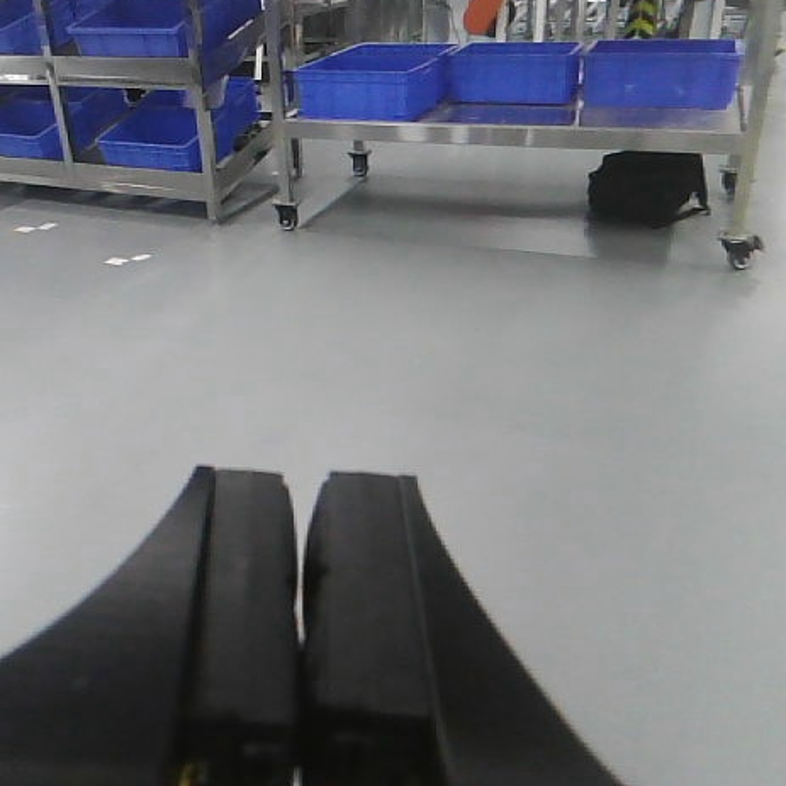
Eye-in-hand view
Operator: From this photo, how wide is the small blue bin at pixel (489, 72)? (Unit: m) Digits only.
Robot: 0.20
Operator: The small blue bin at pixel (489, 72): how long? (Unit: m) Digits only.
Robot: 0.41
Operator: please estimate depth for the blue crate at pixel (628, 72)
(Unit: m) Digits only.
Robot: 2.63
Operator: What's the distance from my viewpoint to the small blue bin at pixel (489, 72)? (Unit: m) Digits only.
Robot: 2.79
